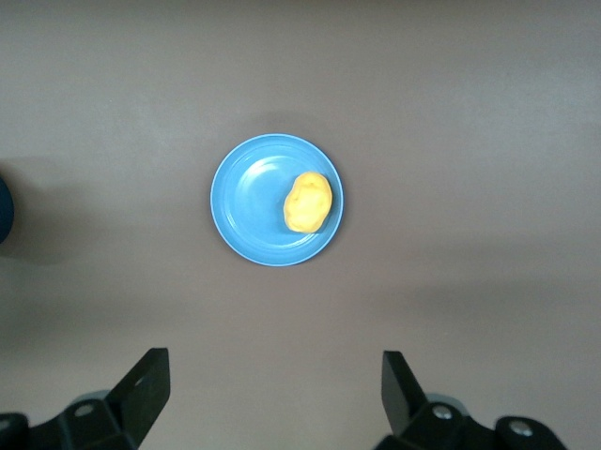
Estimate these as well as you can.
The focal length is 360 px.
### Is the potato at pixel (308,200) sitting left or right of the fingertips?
right

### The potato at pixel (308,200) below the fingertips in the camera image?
no

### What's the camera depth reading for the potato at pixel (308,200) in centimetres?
51.6

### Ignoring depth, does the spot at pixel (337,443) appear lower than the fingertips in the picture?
yes

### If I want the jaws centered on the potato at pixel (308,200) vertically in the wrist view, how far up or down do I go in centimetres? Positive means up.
5.6

